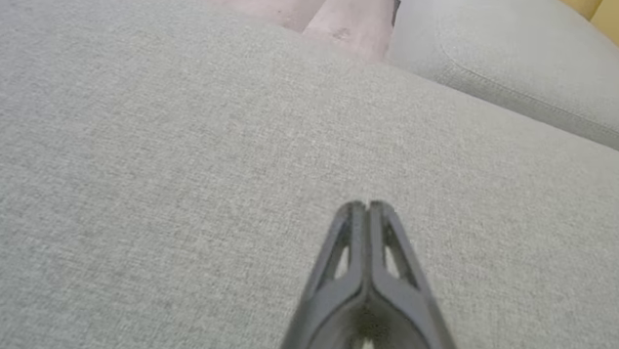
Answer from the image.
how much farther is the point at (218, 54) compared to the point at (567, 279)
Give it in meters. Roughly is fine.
0.10 m
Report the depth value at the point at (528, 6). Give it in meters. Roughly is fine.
1.03 m
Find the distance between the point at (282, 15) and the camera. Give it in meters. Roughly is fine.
1.59 m
